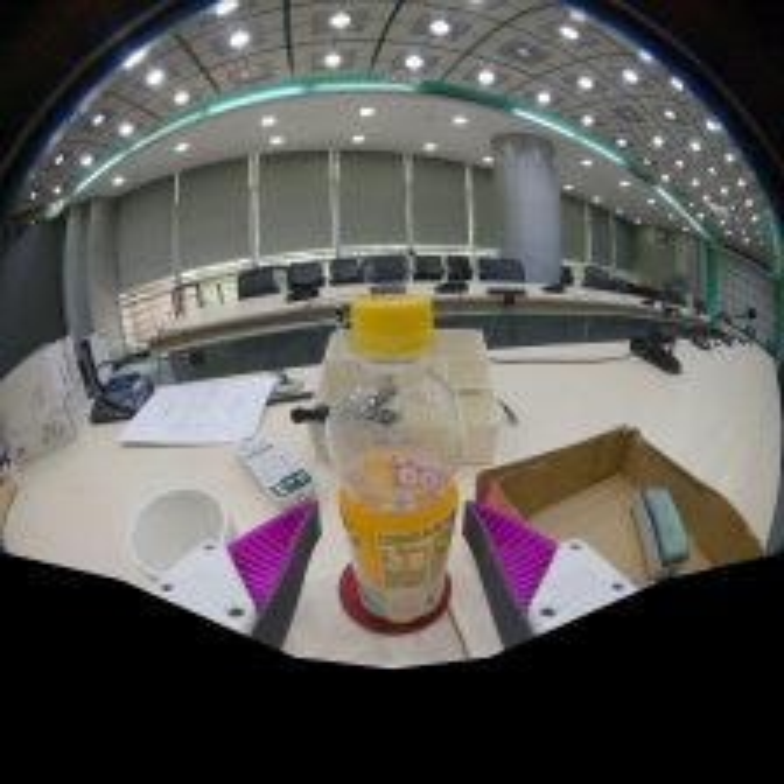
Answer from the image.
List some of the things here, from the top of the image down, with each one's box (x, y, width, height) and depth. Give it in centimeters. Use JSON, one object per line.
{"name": "black office chair", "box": [413, 256, 31, 24], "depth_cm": 514.1}
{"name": "black office chair", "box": [448, 256, 24, 24], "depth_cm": 542.8}
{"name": "black office chair", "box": [364, 256, 46, 28], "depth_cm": 453.8}
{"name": "black office chair", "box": [329, 259, 35, 28], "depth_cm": 459.7}
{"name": "black office chair", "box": [480, 259, 45, 25], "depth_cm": 303.6}
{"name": "black office chair", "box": [287, 262, 39, 28], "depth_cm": 431.3}
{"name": "black office chair", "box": [238, 266, 42, 35], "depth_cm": 397.4}
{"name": "black office chair", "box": [581, 266, 31, 24], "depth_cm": 294.2}
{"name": "orange juice bottle", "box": [326, 294, 136, 329], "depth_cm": 11.0}
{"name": "beige compartment organizer", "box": [308, 329, 192, 133], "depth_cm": 42.0}
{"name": "white paper sheet", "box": [119, 378, 157, 66], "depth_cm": 46.8}
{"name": "cardboard box", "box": [476, 427, 287, 157], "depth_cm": 27.8}
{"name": "white remote control", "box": [238, 438, 77, 70], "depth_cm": 29.5}
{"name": "white cup", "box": [130, 490, 104, 88], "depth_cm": 18.3}
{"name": "red round coaster", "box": [340, 564, 112, 73], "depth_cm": 21.0}

